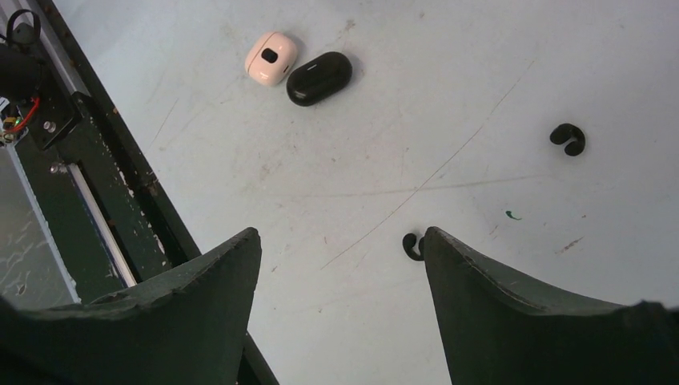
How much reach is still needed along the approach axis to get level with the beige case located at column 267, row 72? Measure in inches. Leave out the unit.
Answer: 9.0
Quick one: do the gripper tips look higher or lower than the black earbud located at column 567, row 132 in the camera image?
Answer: lower
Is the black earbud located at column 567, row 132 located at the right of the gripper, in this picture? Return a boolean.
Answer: true
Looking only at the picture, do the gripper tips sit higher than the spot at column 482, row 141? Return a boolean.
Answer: false
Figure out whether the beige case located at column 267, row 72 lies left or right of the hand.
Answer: left
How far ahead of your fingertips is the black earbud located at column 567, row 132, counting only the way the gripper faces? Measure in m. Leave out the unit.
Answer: 0.127
